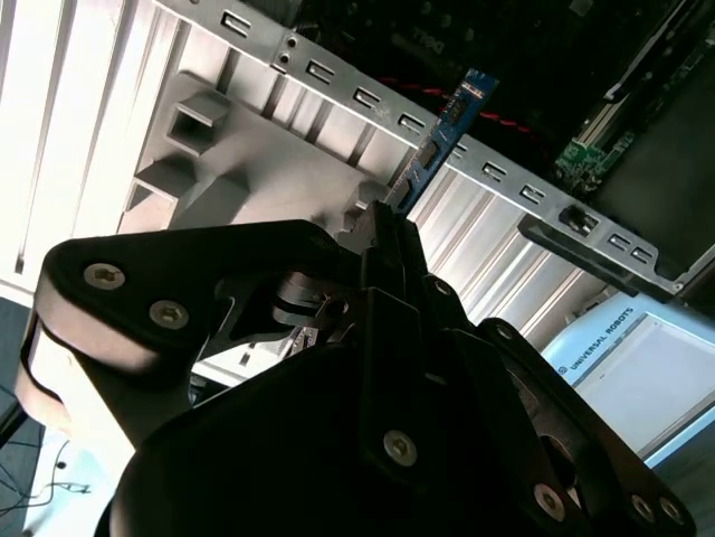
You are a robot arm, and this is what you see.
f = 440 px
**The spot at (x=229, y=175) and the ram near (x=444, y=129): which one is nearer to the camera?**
The ram near (x=444, y=129).

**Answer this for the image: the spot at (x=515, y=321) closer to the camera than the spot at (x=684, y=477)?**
Yes.

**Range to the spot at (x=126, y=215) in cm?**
39.2 cm.

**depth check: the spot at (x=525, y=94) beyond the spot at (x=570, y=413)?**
Yes.

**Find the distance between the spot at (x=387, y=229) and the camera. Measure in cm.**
14.5 cm.

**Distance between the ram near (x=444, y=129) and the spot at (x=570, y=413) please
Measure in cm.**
10.0 cm.

